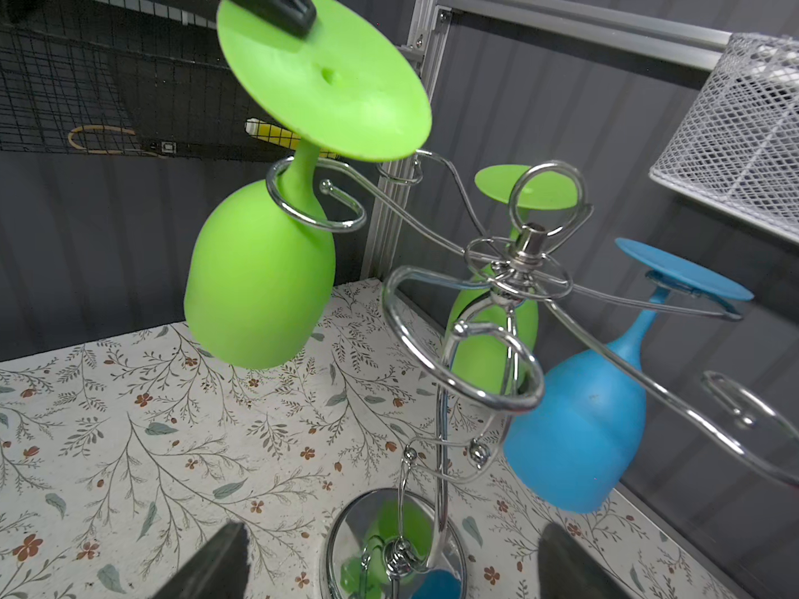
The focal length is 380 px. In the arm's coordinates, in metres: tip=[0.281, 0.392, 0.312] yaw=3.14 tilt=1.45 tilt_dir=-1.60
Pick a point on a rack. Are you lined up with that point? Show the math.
Rack: pixel (527, 256)
Where the gripper would land if lowered straight down: below the image
Gap right in the image ≈ 0.066 m
Gap up in the image ≈ 0.130 m
Image right, in the arm's axes = (cos(yaw), sin(yaw)) = (cos(3.14), sin(3.14)) = (-1.000, 0.002)
Image up, in the arm's axes = (-sin(yaw), cos(yaw)) = (-0.002, -1.000)
Move = gap right * image right + gap up * image up = 0.066 * (-1.000, 0.002) + 0.130 * (-0.002, -1.000) = (-0.066, -0.130) m
Goal = tip + move = (0.281, 0.392) + (-0.066, -0.130) = (0.215, 0.262) m
Distance to move = sqrt((-0.066)^2 + (-0.130)^2) = 0.146 m
Lined up (within 0.02 m)? 0.146 >= 0.02, so no
